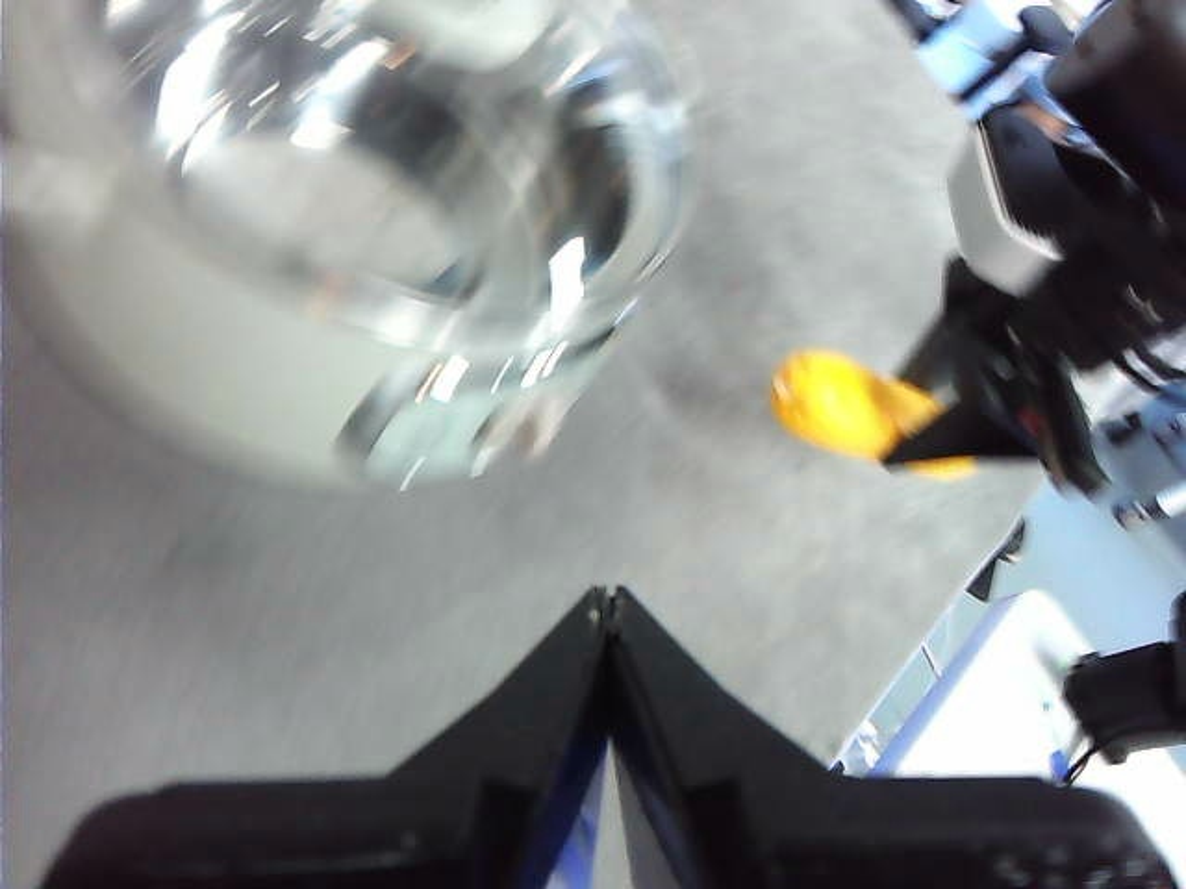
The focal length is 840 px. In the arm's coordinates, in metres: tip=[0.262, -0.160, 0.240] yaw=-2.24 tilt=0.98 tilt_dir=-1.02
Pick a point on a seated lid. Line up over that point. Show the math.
Seated lid: at (399, 176)
Going straight down, the gripper lands at: (313, 811)
Gap right in the image: about -0.015 m, after correcting for the viewing angle (in raw pixels, the point is right of the landing spot)
Gap up in the image: about 0.304 m
Image right, in the arm's axes = (cos(yaw), sin(yaw)) = (cos(-2.24), sin(-2.24)) = (-0.620, -0.784)
Image up, in the arm's axes = (-sin(yaw), cos(yaw)) = (0.784, -0.620)
Move = gap right * image right + gap up * image up = -0.015 * (-0.620, -0.784) + 0.304 * (0.784, -0.620) = (0.248, -0.177) m
Target = tip + move = (0.262, -0.160) + (0.248, -0.177) = (0.510, -0.337) m
Distance to move = sqrt(0.248^2 + (-0.177)^2) = 0.305 m
Lined up to begin with (within 0.02 m)? 0.305 >= 0.02, so no
